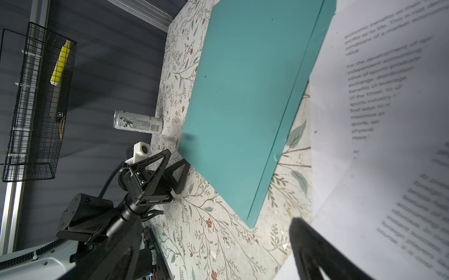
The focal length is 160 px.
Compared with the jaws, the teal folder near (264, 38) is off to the right.
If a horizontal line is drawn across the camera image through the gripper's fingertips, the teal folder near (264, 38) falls above it.
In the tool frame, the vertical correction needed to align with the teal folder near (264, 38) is 4 in up.
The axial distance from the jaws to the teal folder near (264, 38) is 8 in.
